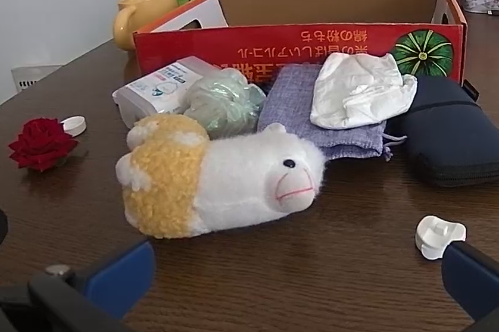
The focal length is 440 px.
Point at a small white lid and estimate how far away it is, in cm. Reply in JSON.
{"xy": [435, 231], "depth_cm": 22.7}
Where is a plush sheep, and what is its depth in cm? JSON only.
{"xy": [187, 183], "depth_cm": 22.8}
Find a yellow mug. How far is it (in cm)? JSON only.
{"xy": [141, 9], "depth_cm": 60.7}
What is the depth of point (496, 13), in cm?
66.4
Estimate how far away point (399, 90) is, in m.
0.316
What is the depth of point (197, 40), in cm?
41.1
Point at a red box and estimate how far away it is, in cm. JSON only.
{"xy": [260, 30], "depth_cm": 39.4}
